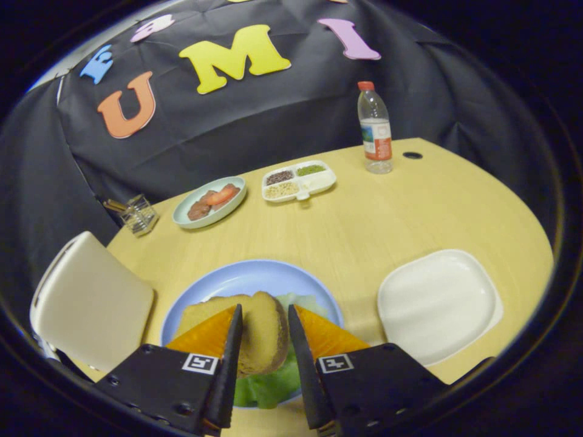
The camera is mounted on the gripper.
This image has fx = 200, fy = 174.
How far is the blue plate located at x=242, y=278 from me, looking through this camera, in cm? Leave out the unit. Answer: 22.5
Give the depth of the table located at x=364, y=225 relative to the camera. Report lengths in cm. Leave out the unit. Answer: 28.0
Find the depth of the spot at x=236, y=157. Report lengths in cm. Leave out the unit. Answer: 65.7
